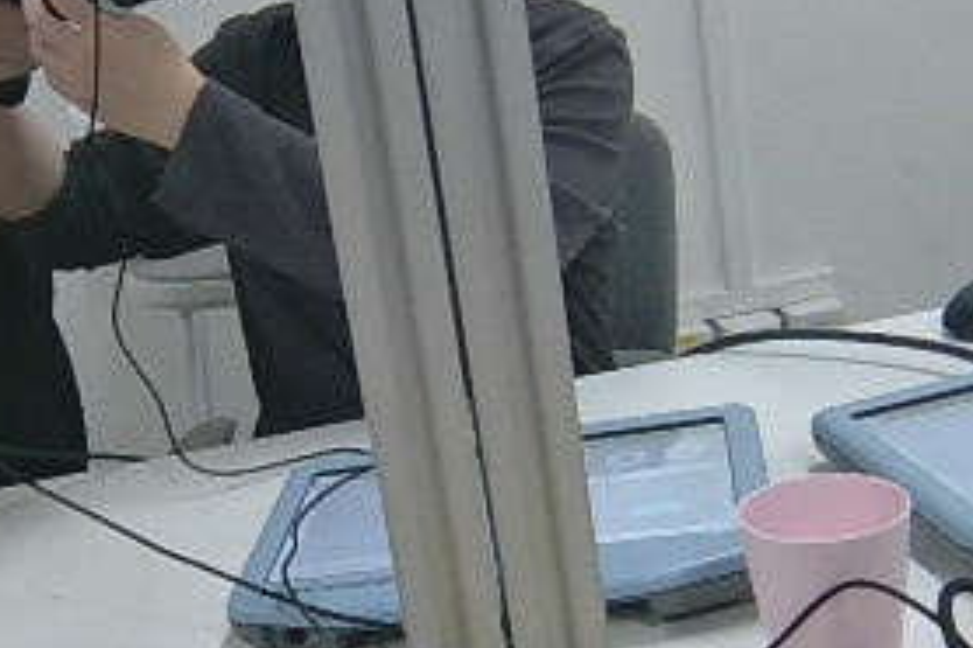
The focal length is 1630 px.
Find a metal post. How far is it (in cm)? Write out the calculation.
Position in the image: (407, 117)
Opposite edges: (324, 145), (545, 107)
Apparent size = sqrt((545 - 324)^2 + (145 - 107)^2) = 224 px
Actual size: about 6.2 cm
Depth = focal length * actual size / apparent size = 1630 * 6.2 / 224 = 45.1 cm
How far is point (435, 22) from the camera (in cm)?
44.3
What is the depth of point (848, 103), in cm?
237.5
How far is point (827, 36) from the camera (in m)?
2.34
